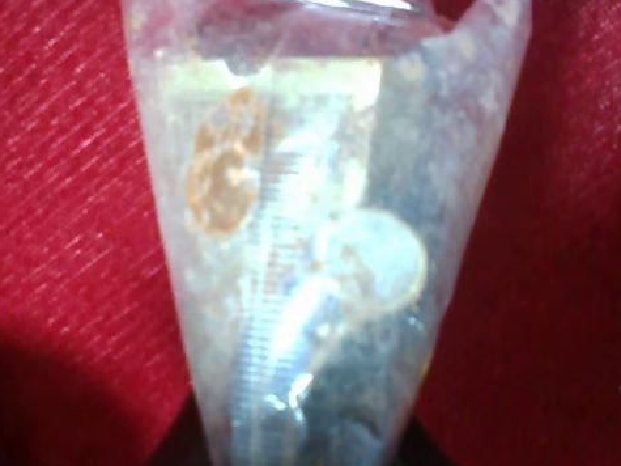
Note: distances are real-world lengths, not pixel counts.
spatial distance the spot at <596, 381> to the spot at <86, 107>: 95 mm
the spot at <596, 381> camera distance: 137 mm
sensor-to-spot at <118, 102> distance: 124 mm
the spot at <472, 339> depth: 136 mm
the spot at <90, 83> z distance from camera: 123 mm
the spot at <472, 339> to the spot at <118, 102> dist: 70 mm
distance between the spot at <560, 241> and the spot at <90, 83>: 78 mm
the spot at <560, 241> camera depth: 130 mm
